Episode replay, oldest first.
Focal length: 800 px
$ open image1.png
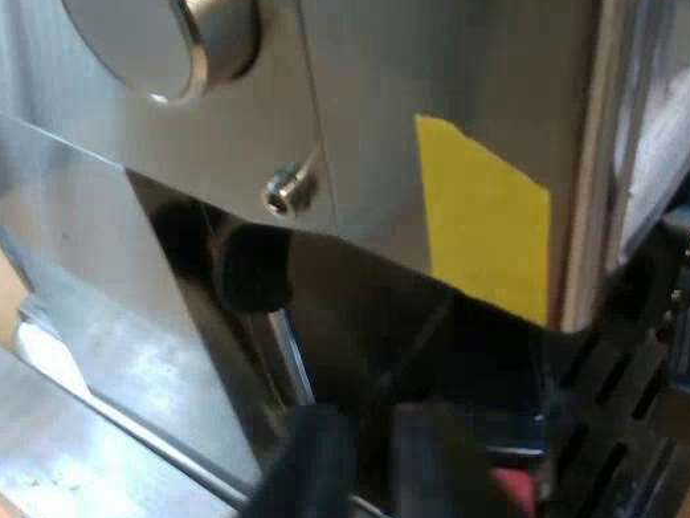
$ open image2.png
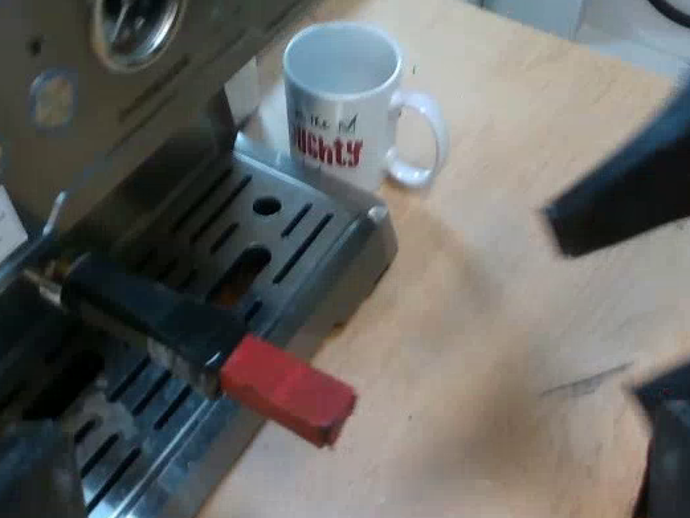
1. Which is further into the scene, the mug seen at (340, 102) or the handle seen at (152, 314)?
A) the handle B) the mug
B
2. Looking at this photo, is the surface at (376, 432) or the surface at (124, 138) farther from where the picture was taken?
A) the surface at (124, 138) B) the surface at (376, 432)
B
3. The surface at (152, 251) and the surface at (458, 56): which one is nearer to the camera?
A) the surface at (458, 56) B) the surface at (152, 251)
B
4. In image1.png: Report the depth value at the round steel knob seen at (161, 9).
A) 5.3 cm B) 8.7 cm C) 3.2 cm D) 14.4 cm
D
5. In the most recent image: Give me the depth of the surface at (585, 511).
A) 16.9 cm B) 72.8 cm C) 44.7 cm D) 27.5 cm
C
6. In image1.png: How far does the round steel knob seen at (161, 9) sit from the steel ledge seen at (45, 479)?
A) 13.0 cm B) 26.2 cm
B
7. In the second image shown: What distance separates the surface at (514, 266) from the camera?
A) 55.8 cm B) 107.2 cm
A
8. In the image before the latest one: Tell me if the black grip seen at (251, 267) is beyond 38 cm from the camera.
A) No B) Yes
A
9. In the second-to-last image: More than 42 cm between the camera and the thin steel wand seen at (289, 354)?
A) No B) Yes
A
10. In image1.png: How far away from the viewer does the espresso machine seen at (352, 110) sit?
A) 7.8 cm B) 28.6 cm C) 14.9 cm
C
